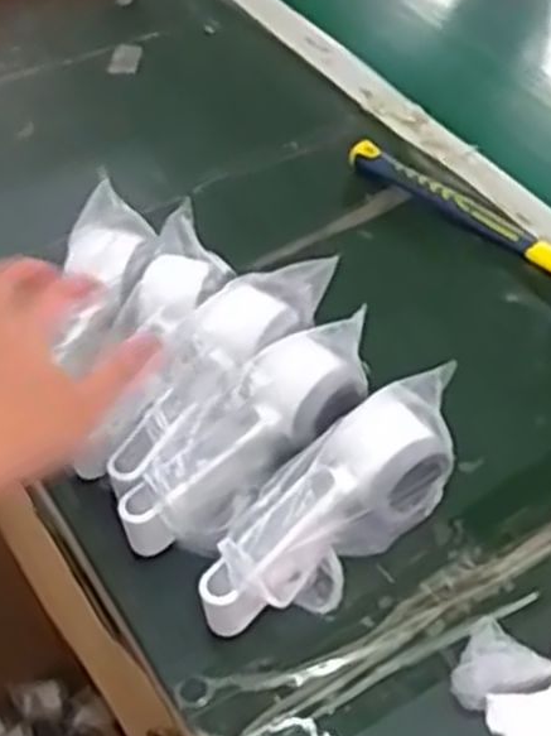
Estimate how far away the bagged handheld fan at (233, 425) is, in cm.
58.0
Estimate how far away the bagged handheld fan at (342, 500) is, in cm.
55.5
